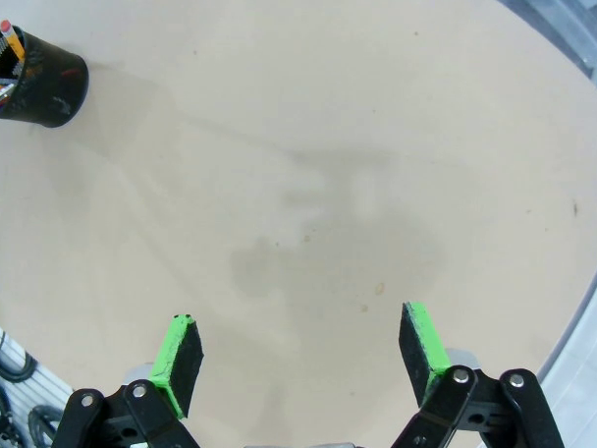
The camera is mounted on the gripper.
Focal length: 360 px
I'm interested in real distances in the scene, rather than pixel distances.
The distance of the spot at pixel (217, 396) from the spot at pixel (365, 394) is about 5.7 inches.
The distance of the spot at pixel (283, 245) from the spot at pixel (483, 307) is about 7.8 inches.
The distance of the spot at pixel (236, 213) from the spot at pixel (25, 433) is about 28.5 inches.
